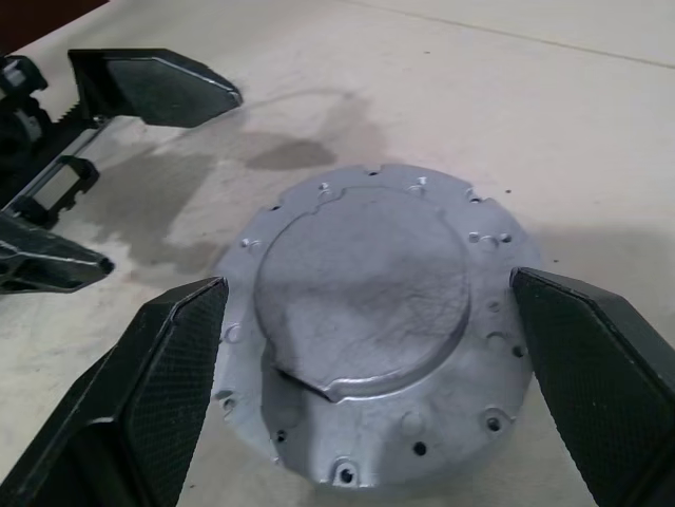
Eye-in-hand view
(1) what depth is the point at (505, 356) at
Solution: 9.4 cm
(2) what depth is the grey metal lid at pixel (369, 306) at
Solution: 10.4 cm
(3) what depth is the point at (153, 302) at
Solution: 8.0 cm
